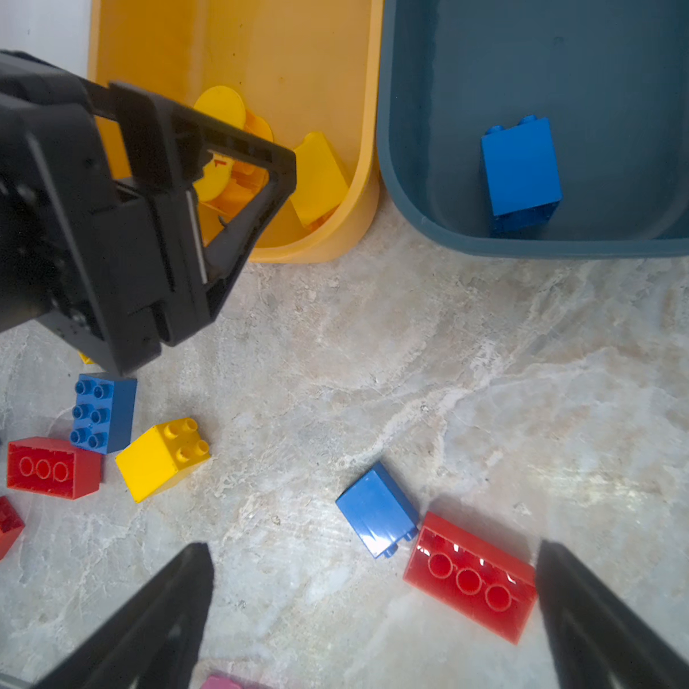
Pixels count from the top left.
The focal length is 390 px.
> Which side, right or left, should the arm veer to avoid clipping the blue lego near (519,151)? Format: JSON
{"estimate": "left"}
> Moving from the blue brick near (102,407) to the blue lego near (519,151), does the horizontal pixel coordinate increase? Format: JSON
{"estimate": "yes"}
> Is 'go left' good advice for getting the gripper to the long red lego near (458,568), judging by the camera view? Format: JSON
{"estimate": "no"}
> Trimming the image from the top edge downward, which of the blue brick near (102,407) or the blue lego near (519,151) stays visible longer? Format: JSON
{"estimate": "the blue brick"}
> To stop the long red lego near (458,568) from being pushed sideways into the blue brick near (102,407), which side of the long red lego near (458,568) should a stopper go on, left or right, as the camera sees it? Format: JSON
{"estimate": "left"}
